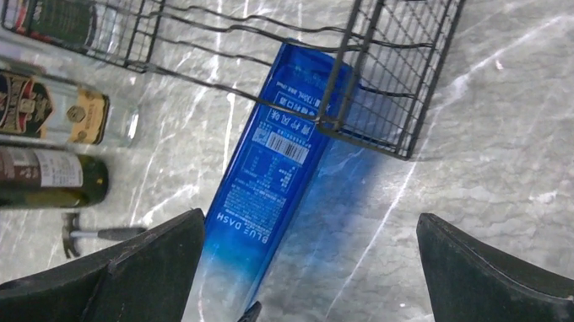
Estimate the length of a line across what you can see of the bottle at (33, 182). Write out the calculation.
True size: about 6.9 cm
Opposite edges: (33, 148), (33, 207)
Size in the image = 207 - 148 = 59 px
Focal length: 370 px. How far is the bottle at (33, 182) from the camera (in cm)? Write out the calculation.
Depth = focal length * true size / size in the image = 370 * 6.9 / 59 = 43.3 cm
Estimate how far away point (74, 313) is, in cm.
7.3
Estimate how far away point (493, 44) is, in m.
0.277
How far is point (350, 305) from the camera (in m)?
0.320
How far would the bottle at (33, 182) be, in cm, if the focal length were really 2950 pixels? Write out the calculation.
Depth = focal length * true size / size in the image = 2950 * 6.9 / 59 = 345.0 cm
